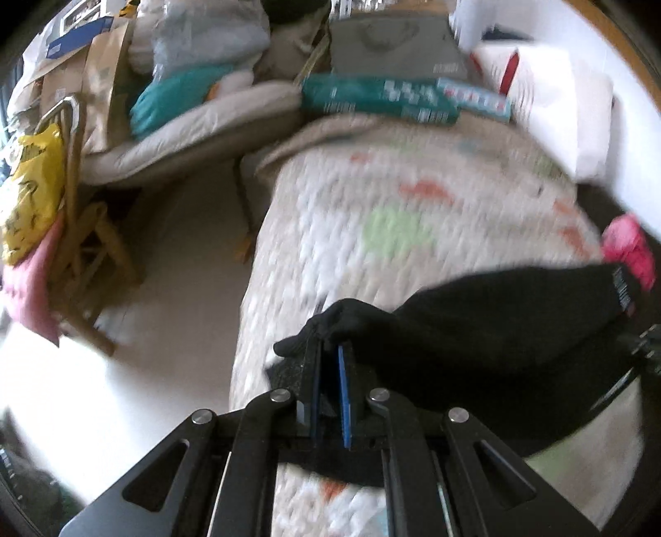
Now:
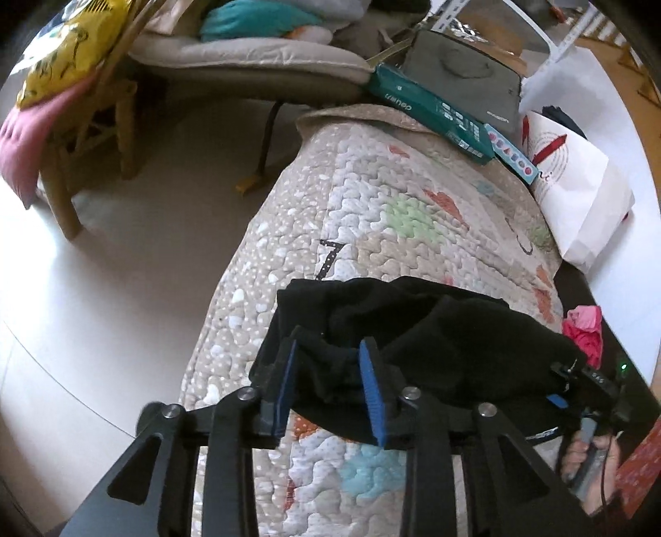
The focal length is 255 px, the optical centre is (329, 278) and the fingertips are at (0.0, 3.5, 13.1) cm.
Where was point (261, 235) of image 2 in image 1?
[252, 316]
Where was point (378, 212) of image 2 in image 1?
[354, 241]
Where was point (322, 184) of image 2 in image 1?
[290, 238]
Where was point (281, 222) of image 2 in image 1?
[264, 296]
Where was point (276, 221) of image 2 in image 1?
[260, 295]
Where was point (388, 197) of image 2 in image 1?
[361, 217]
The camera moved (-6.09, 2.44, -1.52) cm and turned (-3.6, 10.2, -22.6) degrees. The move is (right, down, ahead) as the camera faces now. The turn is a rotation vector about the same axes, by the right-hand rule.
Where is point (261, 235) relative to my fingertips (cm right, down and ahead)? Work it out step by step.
In image 1: (252, 316)
Lens distortion: small
With the camera's turn undone = (252, 316) rotated by (3.6, -10.2, 22.6) degrees = (194, 258)
Parallax in x = 194 - 261 = -67 px
Pixels from centre = 194 - 329 = -135 px
Depth = (focal length * move right - pixels from centre * move ahead) / parallax = (255 * (-6.09) - (-135) * (-1.52)) / (-67) = (-1552.95 - 205.2) / (-67) = -1758.15 / (-67) = 26.2 cm
Right of the camera ~ -7.2 cm
Down from the camera ~ -4.6 cm
Offset = (right, down, depth) - fingertips = (-7.2, -4.6, 26.2) - (0.0, 3.5, 13.1) = (-7.2, -8.1, 13.1) cm
Would closing now pinch that exact spot? no
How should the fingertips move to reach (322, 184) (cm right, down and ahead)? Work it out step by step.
In image 1: (290, 238)
Lens distortion: small
With the camera's turn undone = (290, 238) rotated by (3.6, -10.2, 22.6) degrees = (265, 198)
Parallax in x = 265 - 322 = -57 px
Pixels from centre = 265 - 329 = -64 px
Depth = (focal length * move right - pixels from centre * move ahead) / parallax = (255 * (-6.09) - (-64) * (-1.52)) / (-57) = (-1552.95 - 97.28) / (-57) = -1650.23 / (-57) = 29.0 cm
Right of the camera ~ -0.9 cm
Down from the camera ~ -11.2 cm
Offset = (right, down, depth) - fingertips = (-0.9, -11.2, 29.0) - (0.0, 3.5, 13.1) = (-0.9, -14.7, 15.9) cm
Would closing now pinch that exact spot? no
